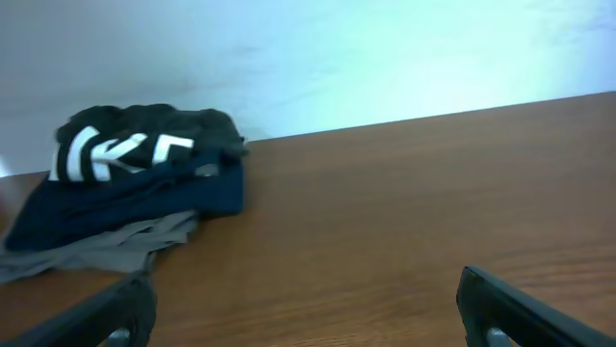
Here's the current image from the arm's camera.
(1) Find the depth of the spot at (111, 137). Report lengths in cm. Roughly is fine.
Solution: Approx. 38 centimeters.
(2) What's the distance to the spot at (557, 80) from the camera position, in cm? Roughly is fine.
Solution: Approx. 62 centimeters.
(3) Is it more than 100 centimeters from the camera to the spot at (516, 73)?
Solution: No.
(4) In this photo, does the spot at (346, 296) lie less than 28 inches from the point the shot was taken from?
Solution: Yes.
